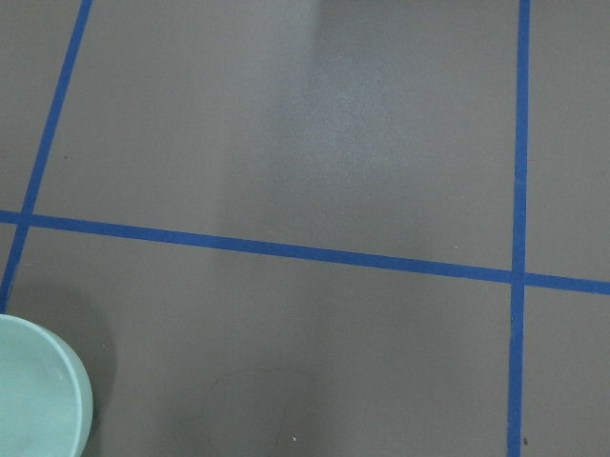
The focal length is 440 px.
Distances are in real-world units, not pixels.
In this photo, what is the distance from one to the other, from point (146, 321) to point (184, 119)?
17.2 cm

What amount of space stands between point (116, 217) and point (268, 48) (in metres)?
0.198

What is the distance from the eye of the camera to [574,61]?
389 millimetres

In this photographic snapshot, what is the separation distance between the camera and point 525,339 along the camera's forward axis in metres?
0.339

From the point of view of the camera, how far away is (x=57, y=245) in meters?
0.358

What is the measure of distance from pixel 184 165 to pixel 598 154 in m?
0.349

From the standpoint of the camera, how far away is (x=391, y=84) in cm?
38.5

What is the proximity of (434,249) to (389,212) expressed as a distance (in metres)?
0.047

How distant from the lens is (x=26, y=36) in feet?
1.306

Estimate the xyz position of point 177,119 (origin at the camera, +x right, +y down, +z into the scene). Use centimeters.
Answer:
(-11.0, -9.3, 38.0)

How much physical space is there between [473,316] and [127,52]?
0.372 metres

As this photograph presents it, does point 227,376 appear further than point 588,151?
No

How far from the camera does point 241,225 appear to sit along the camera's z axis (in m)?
0.360

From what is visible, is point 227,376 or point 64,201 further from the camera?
point 64,201

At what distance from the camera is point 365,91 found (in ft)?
1.260

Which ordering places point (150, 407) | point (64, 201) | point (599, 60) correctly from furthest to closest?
point (599, 60)
point (64, 201)
point (150, 407)

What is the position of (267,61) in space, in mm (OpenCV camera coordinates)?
(-34, -147, 391)

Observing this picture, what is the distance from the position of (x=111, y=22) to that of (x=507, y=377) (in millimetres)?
453

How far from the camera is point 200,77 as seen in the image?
388mm

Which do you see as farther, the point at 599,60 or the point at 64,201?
the point at 599,60

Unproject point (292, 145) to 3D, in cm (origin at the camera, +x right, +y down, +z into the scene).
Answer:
(-1.1, -7.0, 37.4)

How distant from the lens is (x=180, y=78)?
0.388 m

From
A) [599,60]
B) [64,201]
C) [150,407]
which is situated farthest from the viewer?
[599,60]
